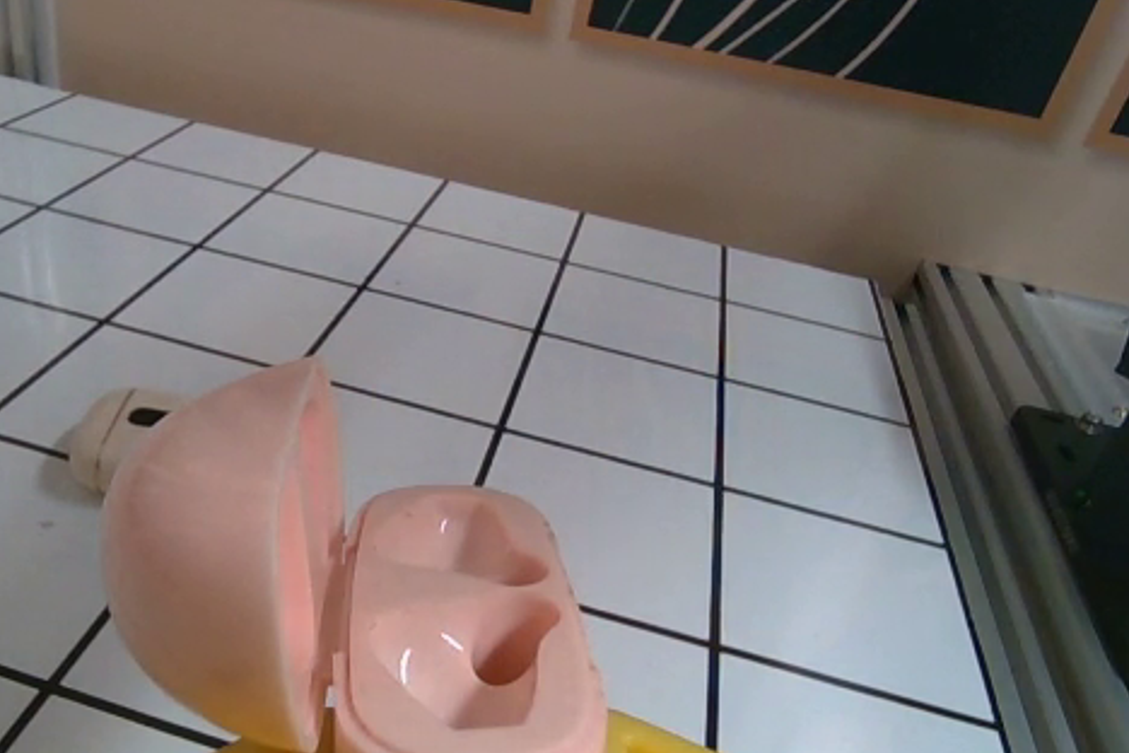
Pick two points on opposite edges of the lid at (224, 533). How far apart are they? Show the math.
Actual size ≈ 2.6 cm
Edge pixels: (224, 389), (224, 725)
Size in pixels = 725 − 389 = 336 px
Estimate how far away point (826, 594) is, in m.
0.372
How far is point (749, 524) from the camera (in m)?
0.402
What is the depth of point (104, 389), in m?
0.417
